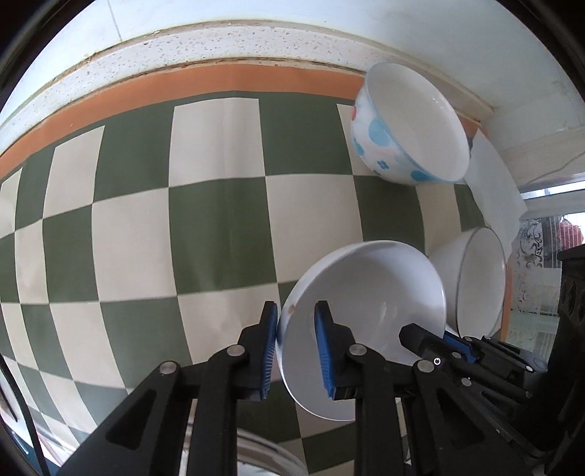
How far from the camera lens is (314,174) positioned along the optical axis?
0.553 ft

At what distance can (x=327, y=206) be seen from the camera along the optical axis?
0.170m

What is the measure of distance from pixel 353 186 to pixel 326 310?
113 mm

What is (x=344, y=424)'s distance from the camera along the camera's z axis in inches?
6.89

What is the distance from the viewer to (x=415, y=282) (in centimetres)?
13.4

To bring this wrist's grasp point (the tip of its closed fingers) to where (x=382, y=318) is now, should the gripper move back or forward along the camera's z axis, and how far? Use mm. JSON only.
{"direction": "forward", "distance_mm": 20}

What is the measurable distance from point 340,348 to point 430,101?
205mm

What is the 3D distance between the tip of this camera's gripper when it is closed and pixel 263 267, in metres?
0.041

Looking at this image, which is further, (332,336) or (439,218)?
(439,218)

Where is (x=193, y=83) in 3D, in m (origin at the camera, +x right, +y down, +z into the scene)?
(-0.090, -0.145, 0.142)

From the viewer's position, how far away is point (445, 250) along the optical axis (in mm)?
164

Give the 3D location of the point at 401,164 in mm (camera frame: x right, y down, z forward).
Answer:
(70, -56, 131)

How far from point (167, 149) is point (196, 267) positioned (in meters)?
0.093

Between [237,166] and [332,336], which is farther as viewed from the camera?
[237,166]

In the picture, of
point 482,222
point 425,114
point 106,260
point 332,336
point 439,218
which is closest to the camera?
point 332,336

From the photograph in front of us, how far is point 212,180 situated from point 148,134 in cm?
7.3

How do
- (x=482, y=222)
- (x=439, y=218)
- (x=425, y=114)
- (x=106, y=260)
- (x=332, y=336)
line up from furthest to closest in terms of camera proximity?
(x=482, y=222) → (x=439, y=218) → (x=425, y=114) → (x=106, y=260) → (x=332, y=336)

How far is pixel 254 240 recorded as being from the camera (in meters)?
0.156

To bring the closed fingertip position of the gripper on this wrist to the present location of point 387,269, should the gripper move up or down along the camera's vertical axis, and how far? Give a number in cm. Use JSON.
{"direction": "up", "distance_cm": 2.1}

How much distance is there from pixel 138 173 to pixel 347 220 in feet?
0.557

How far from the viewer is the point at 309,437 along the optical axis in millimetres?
165

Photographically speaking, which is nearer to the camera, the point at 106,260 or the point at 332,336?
the point at 332,336

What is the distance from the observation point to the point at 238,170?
0.154 m

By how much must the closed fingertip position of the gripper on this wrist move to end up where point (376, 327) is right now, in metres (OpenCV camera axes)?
(0.059, 0.023, 0.020)

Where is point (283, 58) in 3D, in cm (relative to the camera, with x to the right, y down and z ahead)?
(-1.3, -18.7, 16.3)

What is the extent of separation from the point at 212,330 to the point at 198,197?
0.096 meters

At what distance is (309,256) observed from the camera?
0.545ft
